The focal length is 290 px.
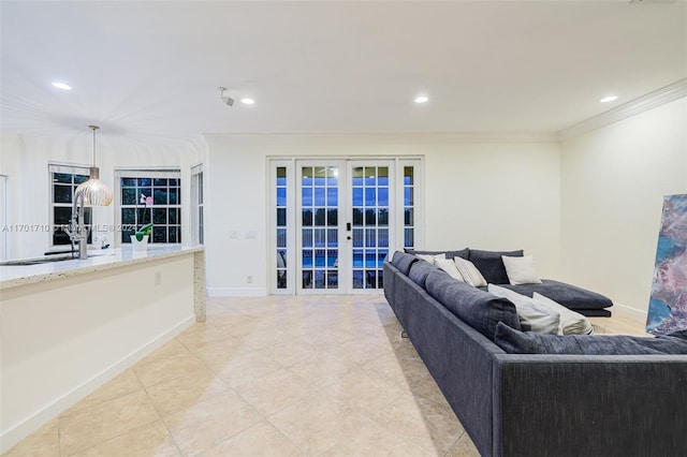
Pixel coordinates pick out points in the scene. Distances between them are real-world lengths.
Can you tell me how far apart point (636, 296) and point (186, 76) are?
217 inches

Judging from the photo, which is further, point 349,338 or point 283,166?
point 283,166

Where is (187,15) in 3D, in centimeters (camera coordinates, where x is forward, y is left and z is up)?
(197, 105, 143)

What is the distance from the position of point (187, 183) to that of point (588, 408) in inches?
237

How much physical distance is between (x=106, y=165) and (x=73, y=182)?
24.3 inches

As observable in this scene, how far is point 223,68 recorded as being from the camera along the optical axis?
2.65m

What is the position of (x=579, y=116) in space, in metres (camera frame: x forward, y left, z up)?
(3.92, -3.15, 1.50)

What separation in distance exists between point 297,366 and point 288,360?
137 mm

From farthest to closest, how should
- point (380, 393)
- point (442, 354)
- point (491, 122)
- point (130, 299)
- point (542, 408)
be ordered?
point (491, 122)
point (130, 299)
point (380, 393)
point (442, 354)
point (542, 408)

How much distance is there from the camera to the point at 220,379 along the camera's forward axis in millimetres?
2242

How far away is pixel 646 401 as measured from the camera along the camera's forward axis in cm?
108

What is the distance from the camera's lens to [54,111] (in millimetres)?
3611

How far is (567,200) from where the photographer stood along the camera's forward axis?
4527 mm

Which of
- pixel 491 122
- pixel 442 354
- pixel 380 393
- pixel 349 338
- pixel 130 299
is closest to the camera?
pixel 442 354

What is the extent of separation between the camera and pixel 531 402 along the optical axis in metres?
1.09

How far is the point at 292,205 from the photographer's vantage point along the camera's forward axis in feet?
15.8

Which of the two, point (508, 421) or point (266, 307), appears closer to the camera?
point (508, 421)

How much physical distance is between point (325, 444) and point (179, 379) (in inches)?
52.6

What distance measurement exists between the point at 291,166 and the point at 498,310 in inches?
159

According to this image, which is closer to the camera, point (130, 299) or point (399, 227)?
point (130, 299)

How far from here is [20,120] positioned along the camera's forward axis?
3.98 metres

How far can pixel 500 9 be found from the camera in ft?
6.31

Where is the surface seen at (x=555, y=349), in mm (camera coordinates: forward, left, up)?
(1193, -862, -491)
